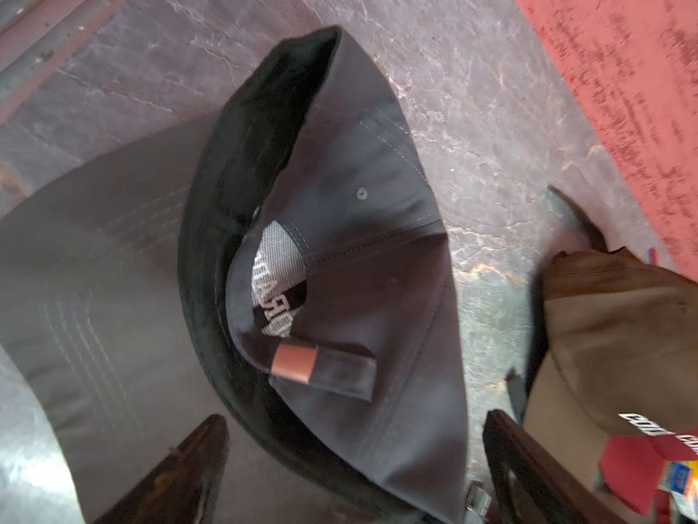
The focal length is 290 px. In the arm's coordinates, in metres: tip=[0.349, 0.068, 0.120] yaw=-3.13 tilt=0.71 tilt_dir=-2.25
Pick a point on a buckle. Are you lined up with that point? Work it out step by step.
Buckle: at (294, 358)
Going straight down, the gripper lands at: (307, 382)
Gap right in the image ≈ -0.004 m
Gap up in the image ≈ 0.008 m
Image right, in the arm's axes = (cos(yaw), sin(yaw)) = (cos(-3.13), sin(-3.13)) = (-1.000, -0.012)
Image up, in the arm's axes = (-sin(yaw), cos(yaw)) = (0.012, -1.000)
Move = gap right × image right + gap up × image up = -0.004 × (-1.000, -0.012) + 0.008 × (0.012, -1.000) = (0.004, -0.008) m
Target = tip + move = (0.349, 0.068) + (0.004, -0.008) = (0.353, 0.060) m
Length of the move = √(0.004² + (-0.008)²) = 0.009 m
Lined up (within 0.02 m)? 0.009 < 0.02, so yes
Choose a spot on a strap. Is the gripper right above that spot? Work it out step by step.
Strap: at (343, 374)
Going straight down, the gripper lands at: (307, 382)
Gap right in the image ≈ 0.015 m
Gap up in the image ≈ 0.003 m
Image right, in the arm's axes = (cos(yaw), sin(yaw)) = (cos(-3.13), sin(-3.13)) = (-1.000, -0.012)
Image up, in the arm's axes = (-sin(yaw), cos(yaw)) = (0.012, -1.000)
Move = gap right × image right + gap up × image up = 0.015 × (-1.000, -0.012) + 0.003 × (0.012, -1.000) = (-0.015, -0.003) m
Target = tip + move = (0.349, 0.068) + (-0.015, -0.003) = (0.334, 0.065) m
Length of the move = √((-0.015)² + (-0.003)²) = 0.015 m
Lined up (within 0.02 m)? 0.015 < 0.02, so yes
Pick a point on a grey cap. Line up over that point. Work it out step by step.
Grey cap: at (371, 254)
Going straight down, the gripper lands at: (307, 382)
Gap right in the image ≈ 0.050 m
Gap up in the image ≈ 0.058 m
Image right, in the arm's axes = (cos(yaw), sin(yaw)) = (cos(-3.13), sin(-3.13)) = (-1.000, -0.012)
Image up, in the arm's axes = (-sin(yaw), cos(yaw)) = (0.012, -1.000)
Move = gap right × image right + gap up × image up = 0.050 × (-1.000, -0.012) + 0.058 × (0.012, -1.000) = (-0.049, -0.059) m
Target = tip + move = (0.349, 0.068) + (-0.049, -0.059) = (0.300, 0.009) m
Length of the move = √((-0.049)² + (-0.059)²) = 0.077 m
Lined up already (within 0.02 m)? 0.077 ≥ 0.02, so no
